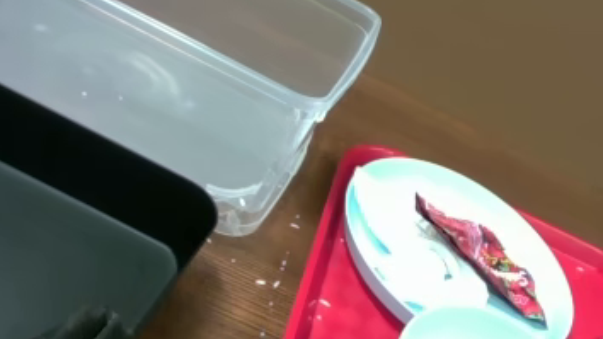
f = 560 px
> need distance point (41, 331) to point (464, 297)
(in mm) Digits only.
238
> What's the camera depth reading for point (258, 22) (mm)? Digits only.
464
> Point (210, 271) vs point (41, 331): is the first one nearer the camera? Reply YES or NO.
NO
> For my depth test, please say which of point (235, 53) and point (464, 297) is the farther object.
point (235, 53)
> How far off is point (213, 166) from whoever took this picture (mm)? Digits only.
379
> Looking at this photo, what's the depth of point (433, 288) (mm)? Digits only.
357
